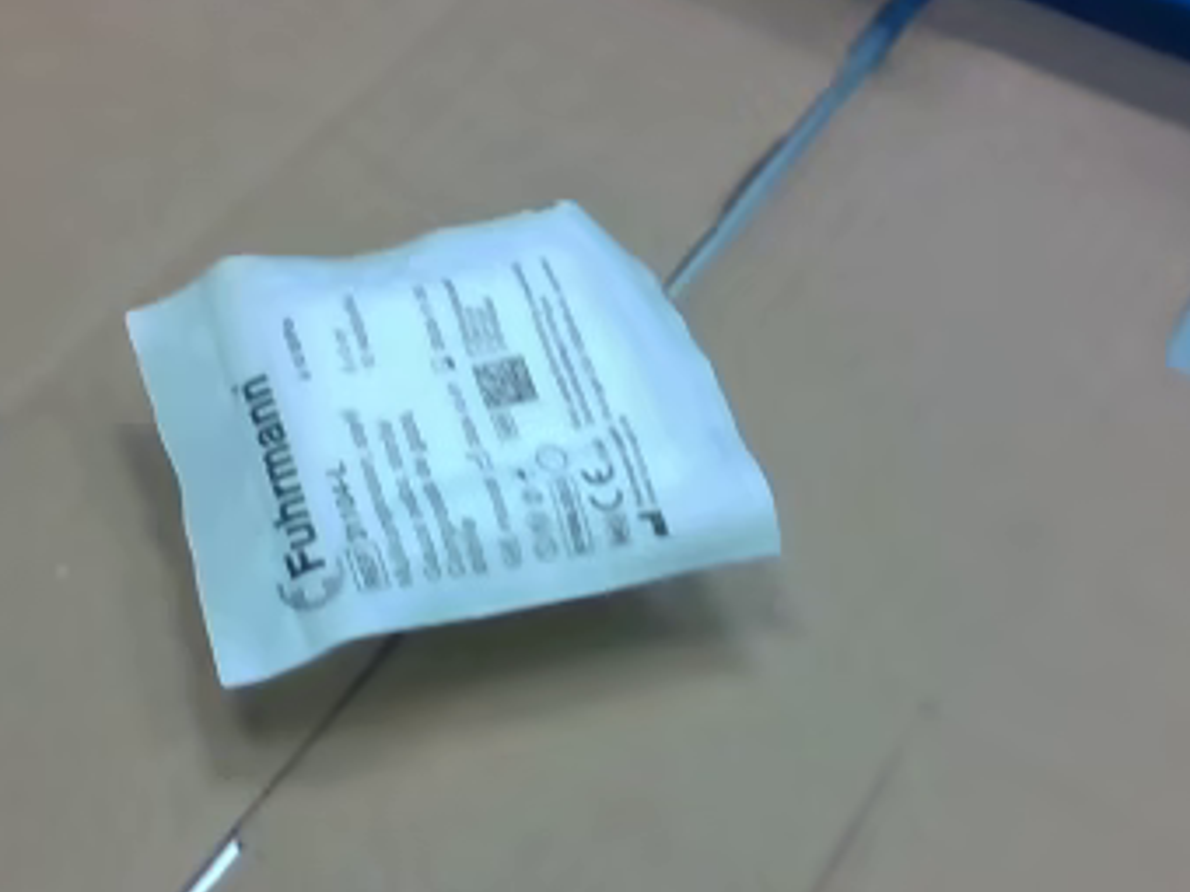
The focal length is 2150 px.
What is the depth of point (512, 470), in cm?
31.9
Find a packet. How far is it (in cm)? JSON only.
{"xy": [442, 435], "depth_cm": 32.2}
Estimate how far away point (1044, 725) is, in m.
0.333
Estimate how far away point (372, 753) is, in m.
0.317
